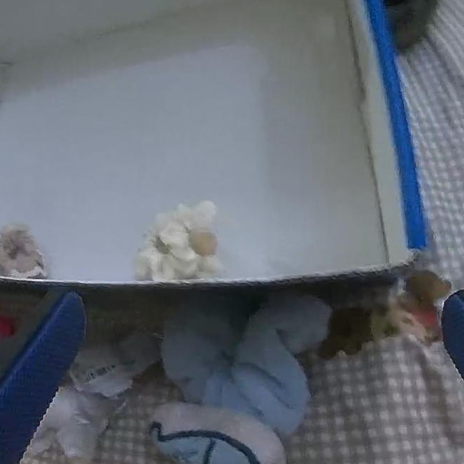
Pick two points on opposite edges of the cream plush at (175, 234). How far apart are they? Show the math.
Actual size ≈ 4.0 cm
Endpoints: (174, 209), (177, 280)
Apparent size = √((177 - 174)² + (280 - 209)²) = 71 px
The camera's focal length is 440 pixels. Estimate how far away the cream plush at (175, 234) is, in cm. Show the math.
Depth = focal length · actual size / apparent size = 440 · 4.0 / 71 = 24.8 cm
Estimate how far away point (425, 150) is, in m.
0.265
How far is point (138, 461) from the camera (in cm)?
18.4
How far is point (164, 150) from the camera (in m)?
0.293
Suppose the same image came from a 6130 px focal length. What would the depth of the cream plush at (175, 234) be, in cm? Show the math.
Depth = focal length · actual size / apparent size = 6130 · 4.0 / 71 = 345.4 cm
